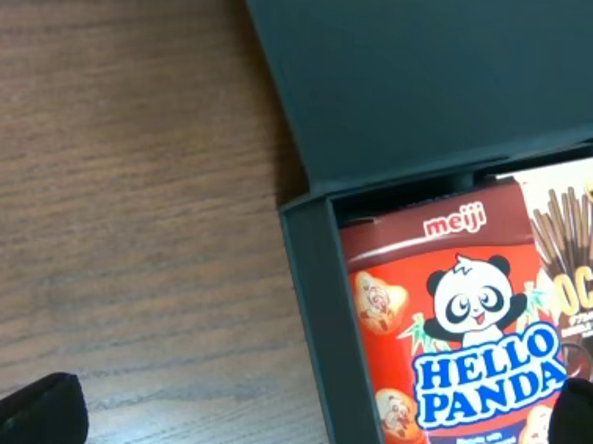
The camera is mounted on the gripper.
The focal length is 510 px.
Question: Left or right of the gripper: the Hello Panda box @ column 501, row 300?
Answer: right

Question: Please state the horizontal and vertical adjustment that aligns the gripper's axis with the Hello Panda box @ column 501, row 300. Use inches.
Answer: 2.7 right, then 1.3 down

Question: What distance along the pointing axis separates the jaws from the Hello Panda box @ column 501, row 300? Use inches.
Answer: 3.2

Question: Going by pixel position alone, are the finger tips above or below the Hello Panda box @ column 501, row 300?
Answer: below

